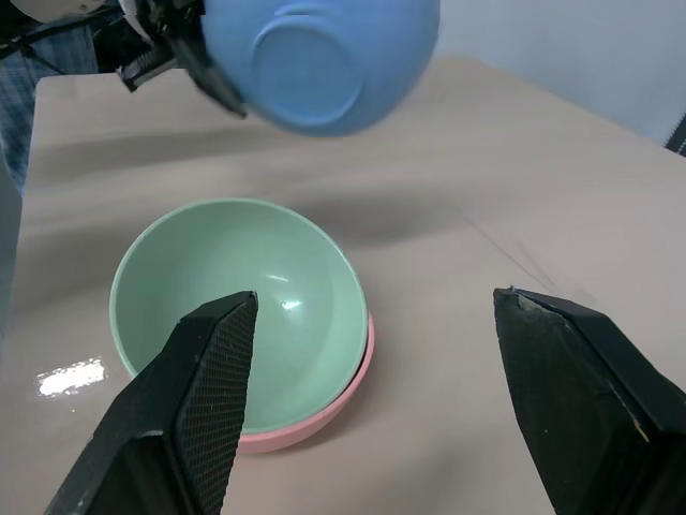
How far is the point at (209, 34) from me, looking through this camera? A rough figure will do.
~23cm
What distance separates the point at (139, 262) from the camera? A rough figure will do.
~22cm
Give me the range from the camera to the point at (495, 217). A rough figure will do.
~43cm
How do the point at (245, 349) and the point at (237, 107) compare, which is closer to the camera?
The point at (245, 349)
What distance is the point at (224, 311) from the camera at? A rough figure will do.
~8cm
